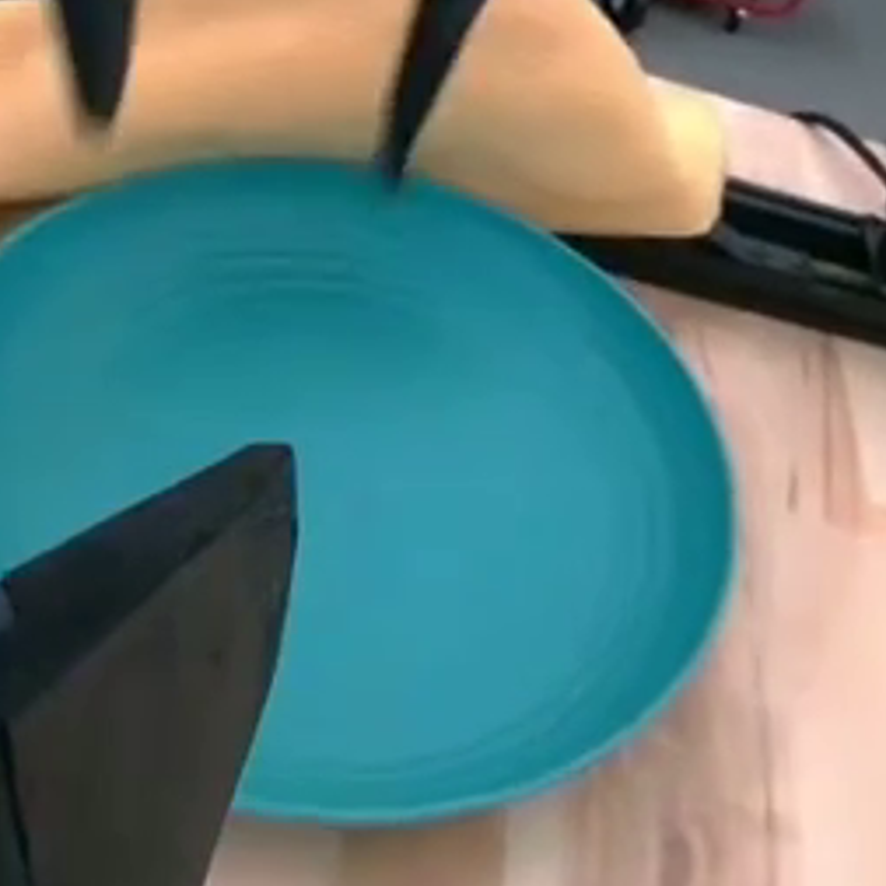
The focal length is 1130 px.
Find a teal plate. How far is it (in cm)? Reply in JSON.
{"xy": [239, 302], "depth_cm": 39.6}
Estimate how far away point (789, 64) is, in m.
2.506
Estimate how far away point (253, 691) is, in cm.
9.2
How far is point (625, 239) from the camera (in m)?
0.489
